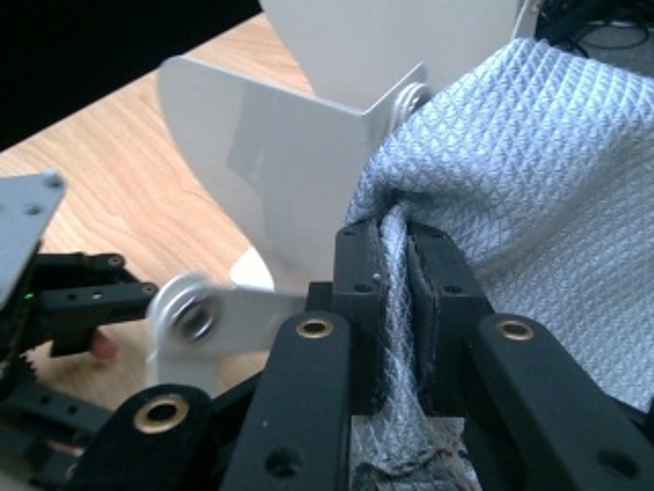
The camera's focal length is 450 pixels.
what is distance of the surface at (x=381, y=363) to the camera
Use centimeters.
8.1 cm
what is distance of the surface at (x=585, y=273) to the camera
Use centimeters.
11.1 cm
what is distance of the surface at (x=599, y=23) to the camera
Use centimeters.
152.3 cm
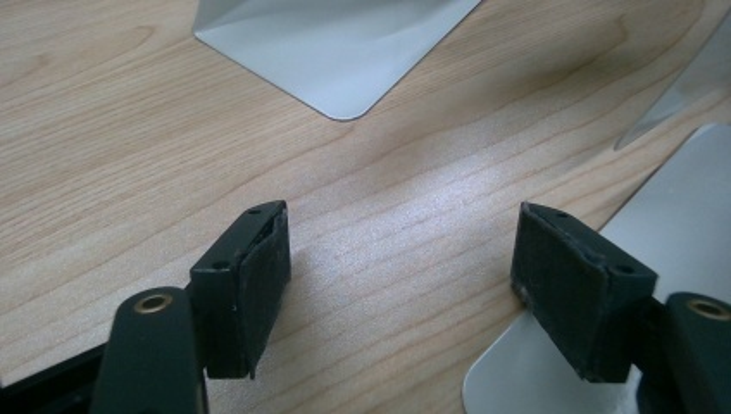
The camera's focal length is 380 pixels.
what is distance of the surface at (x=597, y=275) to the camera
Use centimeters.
6.6 cm
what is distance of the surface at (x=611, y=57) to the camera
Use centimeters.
15.2 cm
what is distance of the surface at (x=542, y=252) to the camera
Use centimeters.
8.2 cm
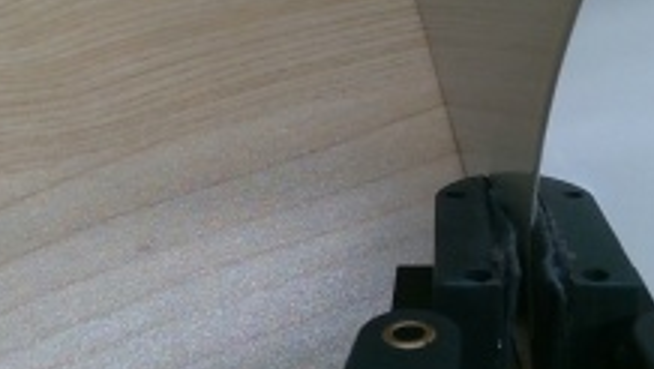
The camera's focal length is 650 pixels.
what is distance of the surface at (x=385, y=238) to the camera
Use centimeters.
11.5 cm
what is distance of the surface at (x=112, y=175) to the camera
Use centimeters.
12.3 cm
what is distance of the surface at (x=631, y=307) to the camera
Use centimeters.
6.9 cm
